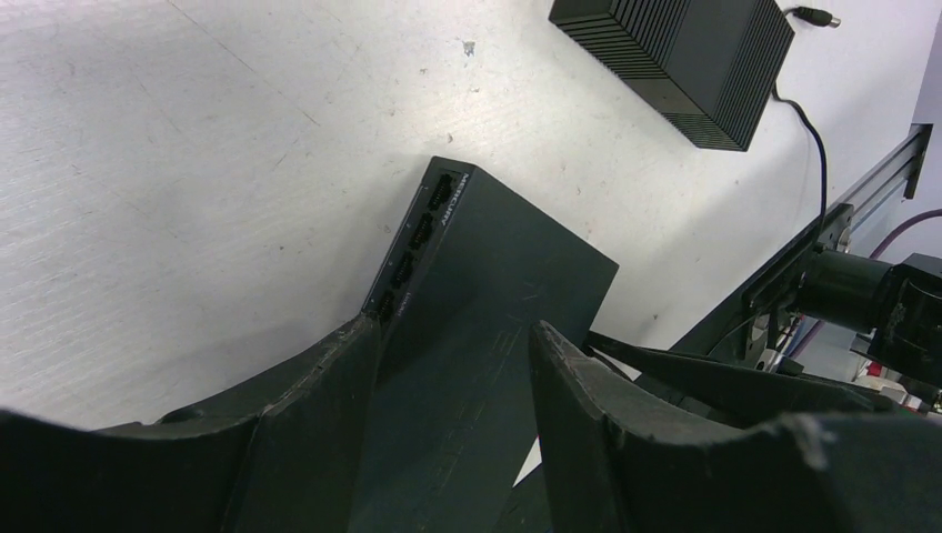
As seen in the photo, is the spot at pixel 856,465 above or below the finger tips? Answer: below
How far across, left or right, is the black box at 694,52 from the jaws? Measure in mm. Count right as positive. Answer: 99
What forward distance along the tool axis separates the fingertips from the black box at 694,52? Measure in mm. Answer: 119
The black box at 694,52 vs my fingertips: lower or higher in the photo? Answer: higher
